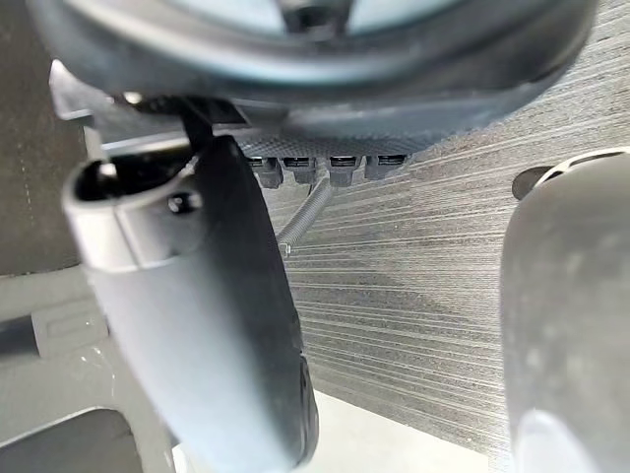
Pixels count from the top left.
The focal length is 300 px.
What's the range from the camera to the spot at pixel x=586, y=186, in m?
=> about 0.139m
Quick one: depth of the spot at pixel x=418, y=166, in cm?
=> about 65.7cm
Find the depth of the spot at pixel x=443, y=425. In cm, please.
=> about 70.5cm
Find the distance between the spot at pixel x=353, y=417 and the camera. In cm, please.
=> about 81.4cm
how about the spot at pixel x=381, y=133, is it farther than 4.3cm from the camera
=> yes
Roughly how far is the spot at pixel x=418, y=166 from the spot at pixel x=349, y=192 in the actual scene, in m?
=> about 0.192m
